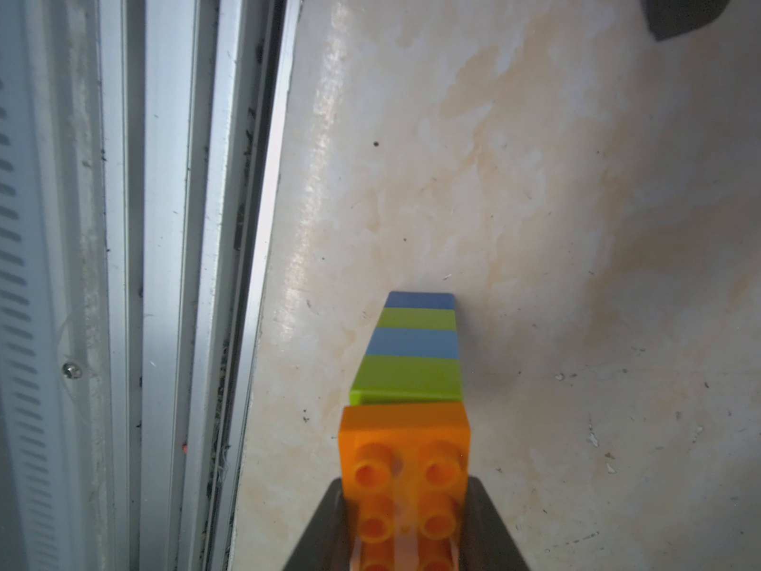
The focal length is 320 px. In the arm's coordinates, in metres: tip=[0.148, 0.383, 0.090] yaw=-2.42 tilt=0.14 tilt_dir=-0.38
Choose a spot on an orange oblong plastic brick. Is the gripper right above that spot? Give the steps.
Orange oblong plastic brick: at (403, 445)
Going straight down, the gripper lands at: (409, 486)
Error right in the image ≈ 0.000 m
Error up in the image ≈ 0.027 m
Image right, in the arm's axes = (cos(yaw), sin(yaw)) = (cos(-2.42), sin(-2.42)) = (-0.751, -0.661)
Image up, in the arm's axes = (-sin(yaw), cos(yaw)) = (0.661, -0.751)
Move = error right × image right + error up × image up = 0.000 × (-0.751, -0.661) + 0.027 × (0.661, -0.751) = (0.018, -0.020) m
Target = tip + move = (0.148, 0.383) + (0.018, -0.020) = (0.166, 0.363) m
Distance to move = √(0.018² + (-0.020)²) = 0.027 m
Lined up (within 0.02 m)? 0.027 ≥ 0.02, so no
